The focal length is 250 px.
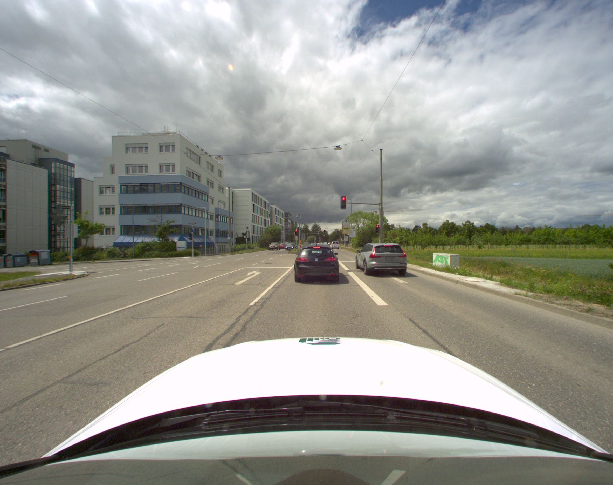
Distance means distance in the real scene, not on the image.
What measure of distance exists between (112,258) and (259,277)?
33.7 meters

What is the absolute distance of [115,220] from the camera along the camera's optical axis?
46.6 metres

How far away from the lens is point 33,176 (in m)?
50.1

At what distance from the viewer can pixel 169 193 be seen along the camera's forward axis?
44678 mm

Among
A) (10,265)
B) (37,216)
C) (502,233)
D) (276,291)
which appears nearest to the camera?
(276,291)

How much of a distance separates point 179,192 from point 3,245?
31.7 meters

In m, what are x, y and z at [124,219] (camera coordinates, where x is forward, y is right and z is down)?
(45.44, -31.70, -3.98)

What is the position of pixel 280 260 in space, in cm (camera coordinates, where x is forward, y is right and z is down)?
(2236, -222, 153)

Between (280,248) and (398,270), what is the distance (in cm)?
4279

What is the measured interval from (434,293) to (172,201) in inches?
1852

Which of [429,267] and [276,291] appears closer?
[276,291]

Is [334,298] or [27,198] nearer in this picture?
[334,298]

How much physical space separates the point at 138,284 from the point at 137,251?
29.5 metres

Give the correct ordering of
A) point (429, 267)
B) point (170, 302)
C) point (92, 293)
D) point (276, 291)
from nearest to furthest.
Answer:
point (170, 302)
point (276, 291)
point (92, 293)
point (429, 267)

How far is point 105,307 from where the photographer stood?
6325 millimetres

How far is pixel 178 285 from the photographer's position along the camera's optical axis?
958cm

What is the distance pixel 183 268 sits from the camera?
16.8 m

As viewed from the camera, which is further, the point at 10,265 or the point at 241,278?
the point at 10,265

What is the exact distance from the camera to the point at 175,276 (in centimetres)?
1235

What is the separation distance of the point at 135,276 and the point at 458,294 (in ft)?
47.6

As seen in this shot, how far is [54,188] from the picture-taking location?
54.0 metres

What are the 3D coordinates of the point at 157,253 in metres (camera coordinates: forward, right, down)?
(34.38, -19.82, 1.39)

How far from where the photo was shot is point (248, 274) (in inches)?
489
